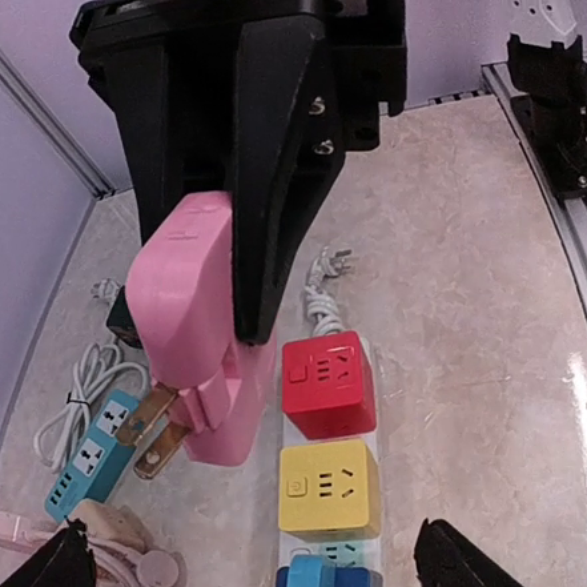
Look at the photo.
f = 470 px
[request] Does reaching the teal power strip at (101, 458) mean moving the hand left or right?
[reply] left
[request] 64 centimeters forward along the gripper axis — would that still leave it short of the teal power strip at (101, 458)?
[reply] no
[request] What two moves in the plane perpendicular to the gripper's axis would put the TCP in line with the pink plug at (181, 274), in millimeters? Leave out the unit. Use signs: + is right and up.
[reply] -13, 56
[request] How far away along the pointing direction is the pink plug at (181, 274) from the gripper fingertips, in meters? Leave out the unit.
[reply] 0.02
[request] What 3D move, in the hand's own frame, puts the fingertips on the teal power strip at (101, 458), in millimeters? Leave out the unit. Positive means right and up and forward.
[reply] -148, -241, 283
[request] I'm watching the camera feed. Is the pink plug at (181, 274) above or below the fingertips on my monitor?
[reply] above
